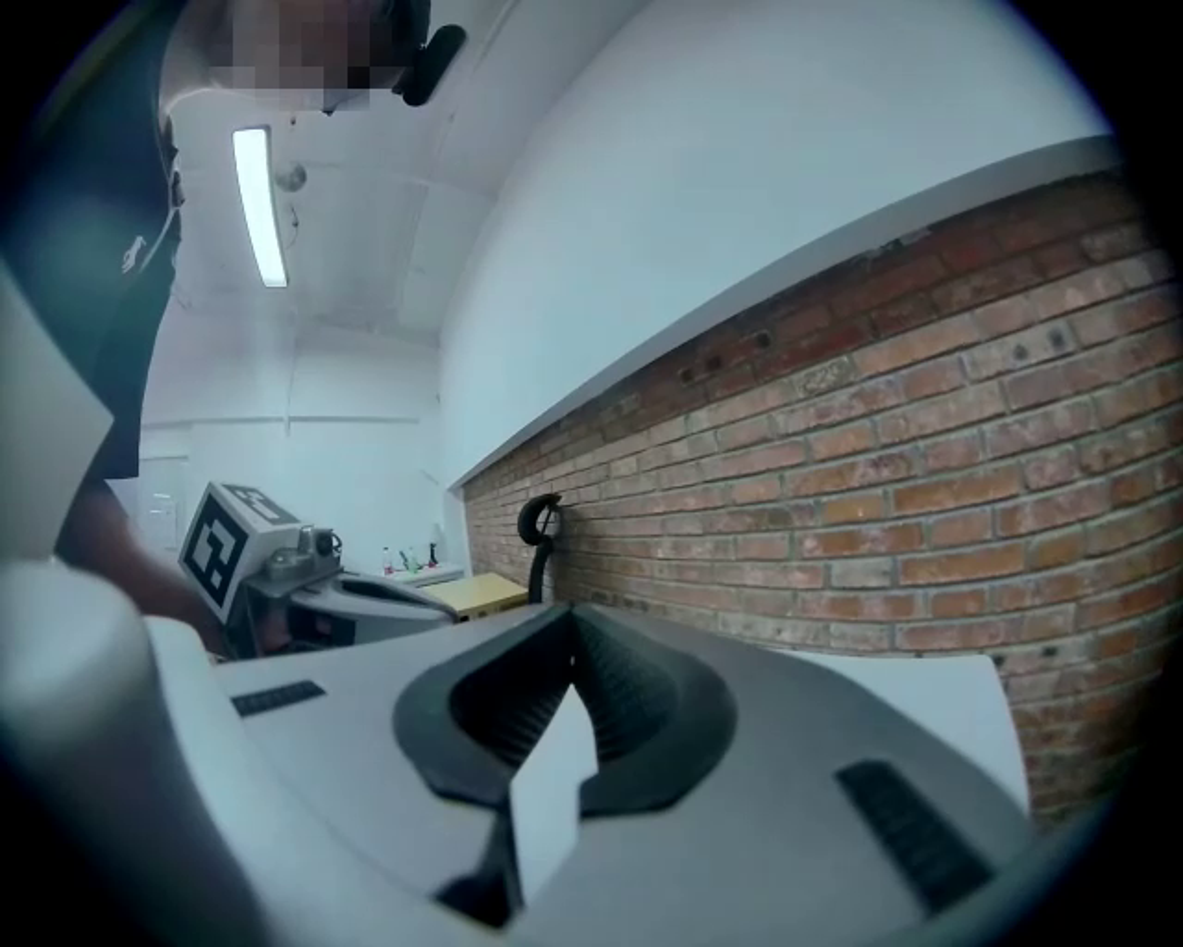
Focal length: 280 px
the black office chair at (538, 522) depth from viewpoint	91 cm
